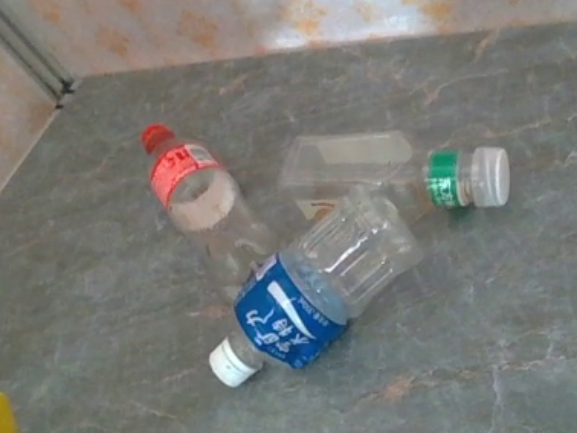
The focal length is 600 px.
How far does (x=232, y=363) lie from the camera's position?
405mm

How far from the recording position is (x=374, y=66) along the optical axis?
1.877ft

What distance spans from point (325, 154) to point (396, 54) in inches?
7.14

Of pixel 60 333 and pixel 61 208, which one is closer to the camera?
pixel 60 333

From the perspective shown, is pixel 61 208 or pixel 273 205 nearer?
pixel 273 205

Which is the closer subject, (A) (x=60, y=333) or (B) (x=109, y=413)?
(B) (x=109, y=413)

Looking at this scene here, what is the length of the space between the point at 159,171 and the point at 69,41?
393 millimetres

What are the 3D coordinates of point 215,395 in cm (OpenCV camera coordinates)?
(-5.1, 12.7, 42.9)

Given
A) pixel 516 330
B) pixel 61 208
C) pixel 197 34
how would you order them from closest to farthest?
pixel 516 330 < pixel 61 208 < pixel 197 34

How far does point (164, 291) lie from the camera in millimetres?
512

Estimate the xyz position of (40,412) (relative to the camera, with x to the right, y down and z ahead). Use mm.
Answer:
(-200, 158, 492)

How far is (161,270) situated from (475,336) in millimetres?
279

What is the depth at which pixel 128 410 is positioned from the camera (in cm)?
45.5

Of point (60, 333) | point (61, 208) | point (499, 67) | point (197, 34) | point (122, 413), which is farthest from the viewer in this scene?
point (197, 34)

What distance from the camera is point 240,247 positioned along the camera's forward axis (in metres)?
0.426

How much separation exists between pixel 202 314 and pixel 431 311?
0.184 meters

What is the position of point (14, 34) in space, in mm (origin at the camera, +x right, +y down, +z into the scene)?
(-368, -245, 802)

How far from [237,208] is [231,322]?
0.090 m

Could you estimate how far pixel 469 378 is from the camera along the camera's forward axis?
36.0 centimetres

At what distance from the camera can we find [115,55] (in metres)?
0.789

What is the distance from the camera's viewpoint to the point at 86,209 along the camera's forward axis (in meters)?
0.632

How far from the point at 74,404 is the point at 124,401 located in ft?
0.164

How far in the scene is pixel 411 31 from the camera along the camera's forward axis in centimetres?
57.7
